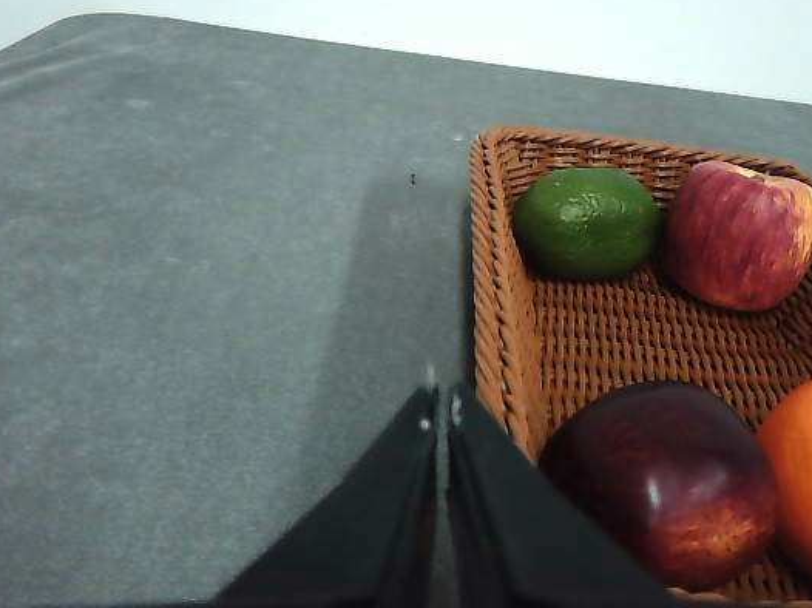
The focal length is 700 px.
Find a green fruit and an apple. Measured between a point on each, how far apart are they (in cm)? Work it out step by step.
Green fruit: pixel (585, 222), depth ~ 34.1 cm
Apple: pixel (743, 226), depth ~ 32.8 cm
Gap in the image plane ~ 7.1 cm
Depth gap = 34.1 - 32.8 = 1.3 cm
Distance = sqrt(gap in the image plane**2 + depth gap**2) = sqrt(7.1**2 + 1.3**2) = 7.2 cm
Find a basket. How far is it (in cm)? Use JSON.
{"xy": [558, 344], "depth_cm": 32.2}
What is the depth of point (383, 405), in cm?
29.1
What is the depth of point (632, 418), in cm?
20.8
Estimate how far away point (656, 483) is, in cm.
19.2
